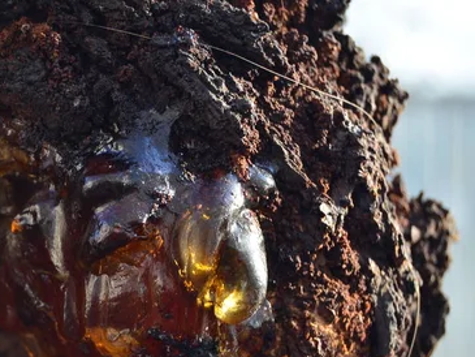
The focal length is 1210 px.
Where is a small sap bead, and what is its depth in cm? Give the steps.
Position in the image: (241, 271)
Edge pixels: (233, 323), (249, 210)
Size in the image = sqrt((249 - 233)^2 + (323 - 210)^2) = 114 px
Real size ≈ 1.9 cm
Distance from the camera = focal length * real size / size in the image = 1210 * 1.9 / 114 = 20.2 cm
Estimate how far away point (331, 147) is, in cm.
21.8
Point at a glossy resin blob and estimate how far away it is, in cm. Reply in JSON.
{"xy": [138, 267], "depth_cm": 20.5}
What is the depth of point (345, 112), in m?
0.23
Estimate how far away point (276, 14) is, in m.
0.23
